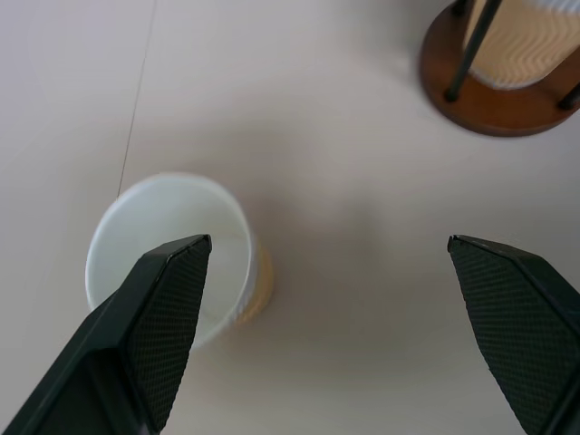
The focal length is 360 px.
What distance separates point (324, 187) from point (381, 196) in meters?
0.036

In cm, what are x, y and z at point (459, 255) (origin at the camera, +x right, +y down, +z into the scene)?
(4.7, 1.0, 10.0)

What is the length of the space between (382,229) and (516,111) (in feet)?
0.349

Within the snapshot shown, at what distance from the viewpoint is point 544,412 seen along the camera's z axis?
0.065m

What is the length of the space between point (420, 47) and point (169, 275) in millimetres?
239

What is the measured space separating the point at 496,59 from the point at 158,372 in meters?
0.225

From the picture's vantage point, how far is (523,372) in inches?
2.79

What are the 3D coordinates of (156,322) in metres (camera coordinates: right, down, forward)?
(-0.025, 0.020, 0.067)

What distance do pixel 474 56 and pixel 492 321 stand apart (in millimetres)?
159

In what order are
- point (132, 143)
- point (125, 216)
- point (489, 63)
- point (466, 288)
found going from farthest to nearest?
point (132, 143) > point (489, 63) > point (125, 216) > point (466, 288)

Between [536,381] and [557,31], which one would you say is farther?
[557,31]

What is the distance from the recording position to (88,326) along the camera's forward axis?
6.1 cm

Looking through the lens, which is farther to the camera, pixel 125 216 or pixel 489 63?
pixel 489 63

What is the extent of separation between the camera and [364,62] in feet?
0.800

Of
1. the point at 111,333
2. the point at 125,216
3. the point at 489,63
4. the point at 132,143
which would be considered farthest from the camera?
the point at 132,143

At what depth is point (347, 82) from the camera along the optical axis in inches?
9.55

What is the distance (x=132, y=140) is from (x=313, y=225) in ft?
0.488

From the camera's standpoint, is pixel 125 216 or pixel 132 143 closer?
pixel 125 216

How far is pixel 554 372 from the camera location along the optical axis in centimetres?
6.3

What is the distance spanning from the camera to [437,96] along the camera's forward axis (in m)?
0.225

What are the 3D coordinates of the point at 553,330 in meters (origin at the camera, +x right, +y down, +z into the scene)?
(0.047, 0.020, 0.063)

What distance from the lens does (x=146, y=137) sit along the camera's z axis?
260mm

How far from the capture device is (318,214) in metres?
0.227
